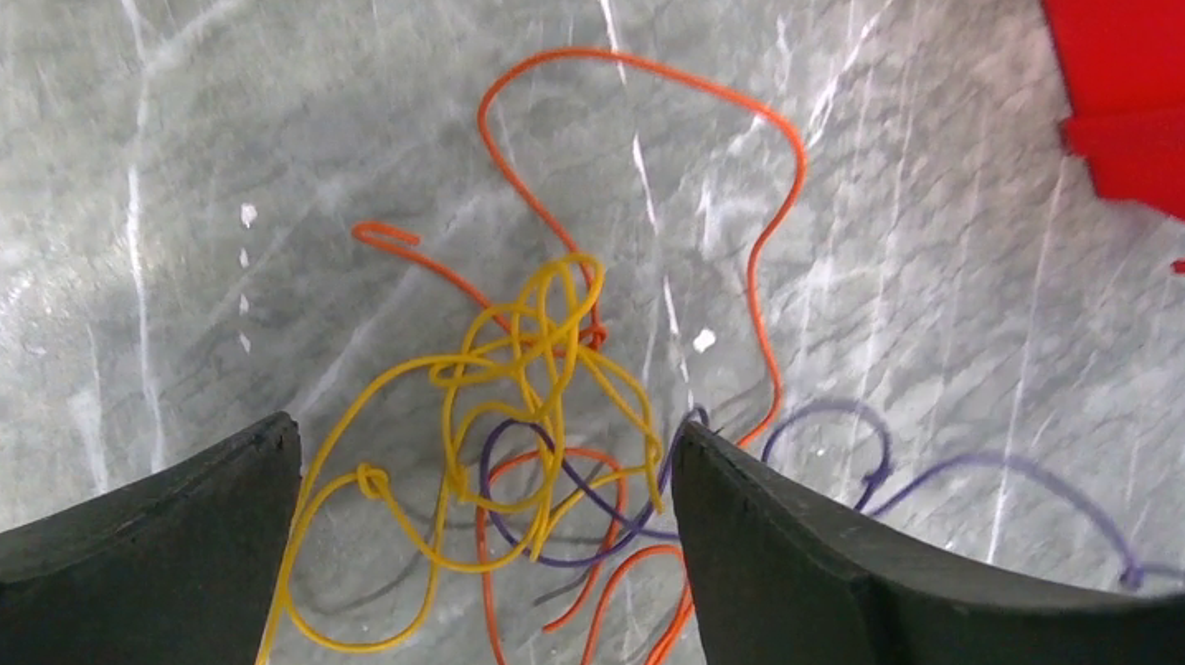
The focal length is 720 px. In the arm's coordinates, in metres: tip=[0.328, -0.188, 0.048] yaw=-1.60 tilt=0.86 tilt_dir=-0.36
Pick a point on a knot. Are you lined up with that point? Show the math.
Knot: at (373, 479)
Going straight down, the gripper lands at: (440, 403)
Offset right in the picture ≈ -0.017 m
Offset up in the picture ≈ -0.019 m
Picture right, in the arm's axes = (cos(yaw), sin(yaw)) = (cos(-1.60), sin(-1.60)) = (-0.029, -1.000)
Picture up, in the arm's axes = (-sin(yaw), cos(yaw)) = (1.000, -0.029)
Move = offset right * picture right + offset up * picture up = -0.017 * (-0.029, -1.000) + (-0.019) * (1.000, -0.029) = (-0.019, 0.018) m
Goal = tip + move = (0.328, -0.188) + (-0.019, 0.018) = (0.309, -0.170) m
Length of the move = sqrt((-0.019)^2 + 0.018^2) = 0.026 m
Lined up (within 0.02 m)? 0.026 >= 0.02, so no
